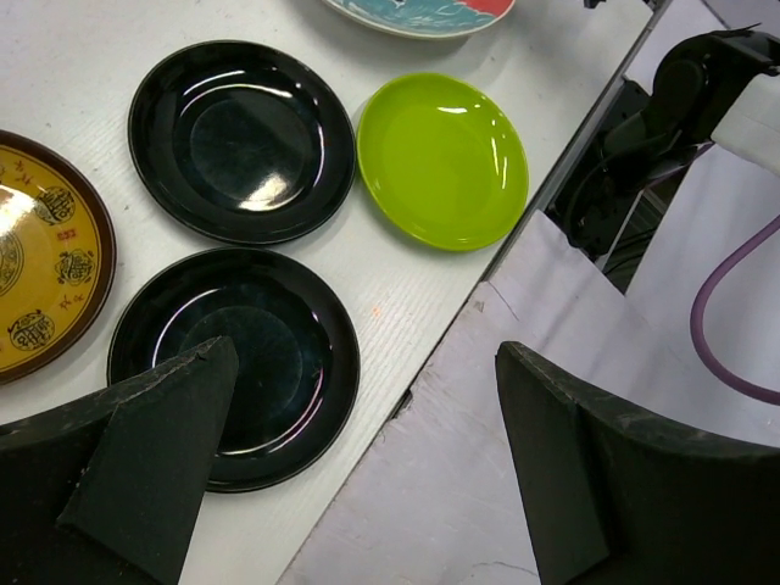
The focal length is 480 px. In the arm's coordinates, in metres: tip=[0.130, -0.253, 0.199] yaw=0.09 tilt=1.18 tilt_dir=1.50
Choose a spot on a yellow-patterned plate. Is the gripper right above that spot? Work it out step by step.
Yellow-patterned plate: at (57, 250)
Spot straight below the gripper: (272, 388)
Offset right in the image ~ -0.133 m
Offset up in the image ~ 0.076 m
Image right, in the arm's axes = (cos(yaw), sin(yaw)) = (cos(0.09), sin(0.09)) = (0.996, 0.090)
Image up, in the arm's axes = (-sin(yaw), cos(yaw)) = (-0.090, 0.996)
Move = offset right * image right + offset up * image up = -0.133 * (0.996, 0.090) + 0.076 * (-0.090, 0.996) = (-0.139, 0.064) m
Goal = tip + move = (0.130, -0.253) + (-0.139, 0.064) = (-0.009, -0.189) m
Distance to move = sqrt((-0.139)**2 + 0.064**2) = 0.153 m
Lined up (within 0.02 m)? 0.153 >= 0.02, so no
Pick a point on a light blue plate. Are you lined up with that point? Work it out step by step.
Light blue plate: at (421, 18)
Spot straight below the gripper: (272, 388)
Offset right in the image ~ 0.100 m
Offset up in the image ~ 0.310 m
Image right, in the arm's axes = (cos(yaw), sin(yaw)) = (cos(0.09), sin(0.09)) = (0.996, 0.090)
Image up, in the arm's axes = (-sin(yaw), cos(yaw)) = (-0.090, 0.996)
Move = offset right * image right + offset up * image up = 0.100 * (0.996, 0.090) + 0.310 * (-0.090, 0.996) = (0.072, 0.318) m
Goal = tip + move = (0.130, -0.253) + (0.072, 0.318) = (0.202, 0.065) m
Distance to move = sqrt(0.072**2 + 0.318**2) = 0.326 m
Lined up (within 0.02 m)? 0.326 >= 0.02, so no
